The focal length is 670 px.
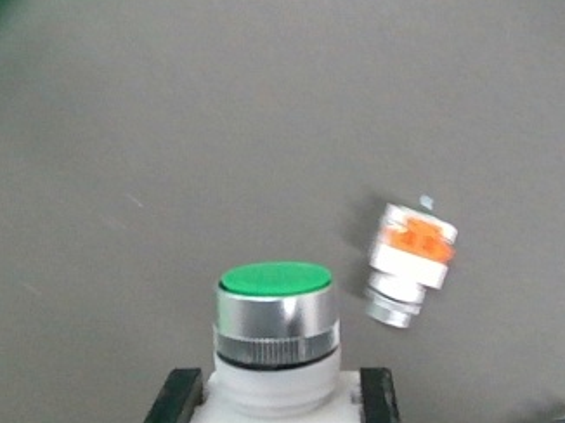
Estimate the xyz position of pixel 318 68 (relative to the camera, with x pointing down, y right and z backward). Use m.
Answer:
(-0.082, 0.020, -0.379)

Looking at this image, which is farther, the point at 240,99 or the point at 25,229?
the point at 25,229

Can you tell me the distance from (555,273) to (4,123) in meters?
0.336

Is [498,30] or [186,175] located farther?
[186,175]

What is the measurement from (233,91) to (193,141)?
0.123 ft

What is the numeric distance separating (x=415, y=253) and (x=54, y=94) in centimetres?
22.6

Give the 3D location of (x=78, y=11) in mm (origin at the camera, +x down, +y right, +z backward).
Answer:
(-114, -115, -383)

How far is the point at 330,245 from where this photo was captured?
40.0 cm

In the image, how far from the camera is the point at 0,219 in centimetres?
41.4

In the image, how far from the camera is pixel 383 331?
1.338ft

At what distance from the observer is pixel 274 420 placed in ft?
0.456

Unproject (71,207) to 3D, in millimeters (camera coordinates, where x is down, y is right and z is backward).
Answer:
(-3, -125, -408)

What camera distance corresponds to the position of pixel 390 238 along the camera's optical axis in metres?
0.368

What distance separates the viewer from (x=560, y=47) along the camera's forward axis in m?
0.364

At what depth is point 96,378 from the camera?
0.430 m

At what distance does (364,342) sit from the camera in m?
0.410

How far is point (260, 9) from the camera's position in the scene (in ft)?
1.231

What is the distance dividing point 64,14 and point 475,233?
268 mm

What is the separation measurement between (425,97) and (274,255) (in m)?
0.128

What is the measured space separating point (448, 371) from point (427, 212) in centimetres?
10.1

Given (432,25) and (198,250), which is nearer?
(432,25)
